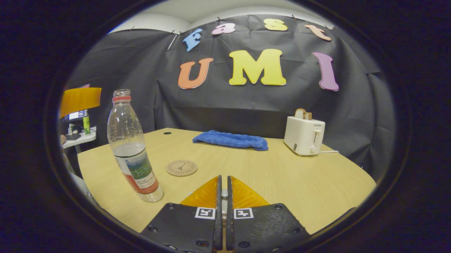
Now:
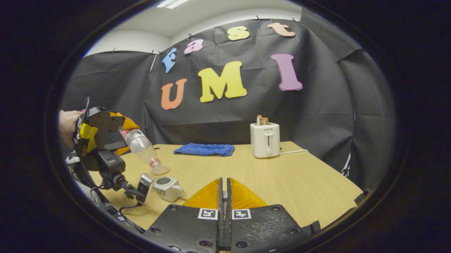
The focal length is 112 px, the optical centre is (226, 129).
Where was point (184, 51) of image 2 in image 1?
[212, 32]
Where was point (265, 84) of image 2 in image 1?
[306, 78]
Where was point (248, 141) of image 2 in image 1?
[280, 135]
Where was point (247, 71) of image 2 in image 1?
[287, 61]
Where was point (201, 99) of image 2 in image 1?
[230, 82]
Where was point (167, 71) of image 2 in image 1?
[189, 50]
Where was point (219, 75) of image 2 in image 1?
[255, 59]
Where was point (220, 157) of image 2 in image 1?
[255, 152]
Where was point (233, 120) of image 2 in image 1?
[267, 110]
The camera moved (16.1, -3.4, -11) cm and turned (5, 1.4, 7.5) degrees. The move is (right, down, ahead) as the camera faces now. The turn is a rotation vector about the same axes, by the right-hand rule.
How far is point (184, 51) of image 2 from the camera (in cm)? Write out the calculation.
Same point in image 1: (212, 32)
Lens distortion: too large to triangulate
Estimated depth ≈ 86.4 cm
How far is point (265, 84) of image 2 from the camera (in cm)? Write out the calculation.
Same point in image 1: (306, 78)
Lens distortion: too large to triangulate
Estimated depth ≈ 62.0 cm
